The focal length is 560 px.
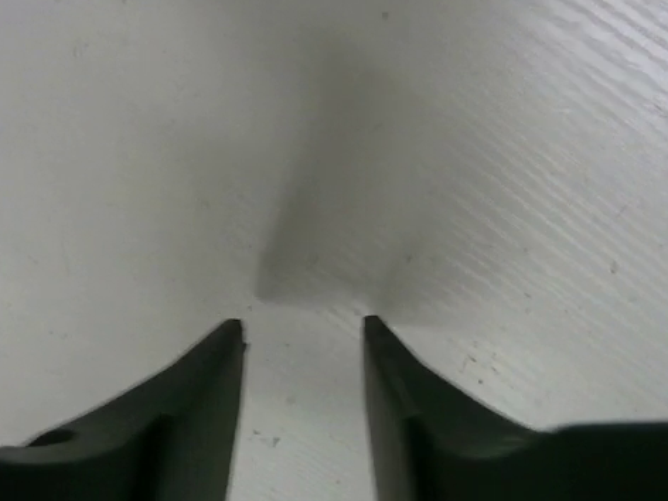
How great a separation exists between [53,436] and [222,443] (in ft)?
0.150

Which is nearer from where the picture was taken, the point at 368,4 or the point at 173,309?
the point at 368,4

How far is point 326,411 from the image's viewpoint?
176 mm

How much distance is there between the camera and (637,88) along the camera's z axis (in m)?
0.121

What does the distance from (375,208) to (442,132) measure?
0.025 metres

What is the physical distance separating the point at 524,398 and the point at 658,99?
85 mm

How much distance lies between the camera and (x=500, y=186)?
0.135 meters

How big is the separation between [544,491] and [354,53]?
0.366 ft

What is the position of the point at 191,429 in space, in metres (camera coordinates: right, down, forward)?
(-0.023, 0.028, 0.088)

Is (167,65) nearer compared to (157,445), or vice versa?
(157,445)

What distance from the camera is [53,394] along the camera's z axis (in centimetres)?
19.9

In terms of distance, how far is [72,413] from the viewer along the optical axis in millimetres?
201

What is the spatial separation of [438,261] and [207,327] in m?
0.074

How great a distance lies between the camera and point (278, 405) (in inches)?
7.05

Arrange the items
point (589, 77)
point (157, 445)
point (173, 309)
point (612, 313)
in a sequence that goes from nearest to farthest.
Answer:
point (157, 445) → point (589, 77) → point (612, 313) → point (173, 309)

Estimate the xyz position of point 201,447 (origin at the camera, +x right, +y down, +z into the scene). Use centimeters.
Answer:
(-2.3, 3.4, 9.5)

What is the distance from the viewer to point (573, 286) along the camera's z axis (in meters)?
0.142

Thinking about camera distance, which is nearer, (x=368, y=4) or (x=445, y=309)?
(x=368, y=4)

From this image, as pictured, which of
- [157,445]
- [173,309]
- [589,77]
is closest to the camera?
[157,445]

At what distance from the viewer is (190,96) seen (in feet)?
0.466

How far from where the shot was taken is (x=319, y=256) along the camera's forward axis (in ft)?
0.503

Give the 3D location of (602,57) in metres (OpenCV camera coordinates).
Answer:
(0.057, -0.041, 0.120)
